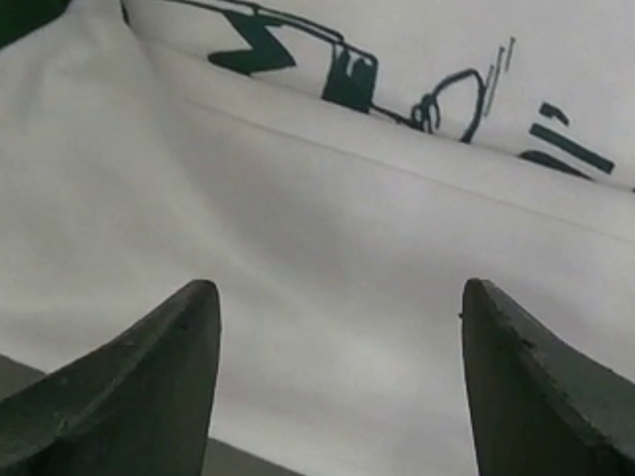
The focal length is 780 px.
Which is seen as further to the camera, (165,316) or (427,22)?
(427,22)

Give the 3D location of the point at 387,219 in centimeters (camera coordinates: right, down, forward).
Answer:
(2.2, -0.6, 23.6)

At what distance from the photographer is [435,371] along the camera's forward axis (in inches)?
9.41

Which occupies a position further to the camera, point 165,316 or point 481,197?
point 481,197

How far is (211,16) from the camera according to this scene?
23.6 centimetres

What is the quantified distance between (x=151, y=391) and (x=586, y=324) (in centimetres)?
17.3

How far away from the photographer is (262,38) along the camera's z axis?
0.775 ft

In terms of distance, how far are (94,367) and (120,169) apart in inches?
5.62

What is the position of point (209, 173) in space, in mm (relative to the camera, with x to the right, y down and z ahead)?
(-32, -20, 236)

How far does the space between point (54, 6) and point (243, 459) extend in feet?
0.475

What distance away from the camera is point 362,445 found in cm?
24.2

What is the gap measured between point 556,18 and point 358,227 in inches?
3.52

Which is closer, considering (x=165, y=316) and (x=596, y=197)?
(x=165, y=316)

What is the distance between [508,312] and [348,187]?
0.384 ft

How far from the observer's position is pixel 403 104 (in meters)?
0.237

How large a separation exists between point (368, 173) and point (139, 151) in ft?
0.226

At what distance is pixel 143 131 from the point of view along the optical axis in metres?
0.235

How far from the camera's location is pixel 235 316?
238mm

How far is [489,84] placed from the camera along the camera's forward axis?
23.6cm

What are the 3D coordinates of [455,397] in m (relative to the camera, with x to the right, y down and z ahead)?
(0.043, 0.049, 0.240)

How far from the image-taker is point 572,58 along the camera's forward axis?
0.235m
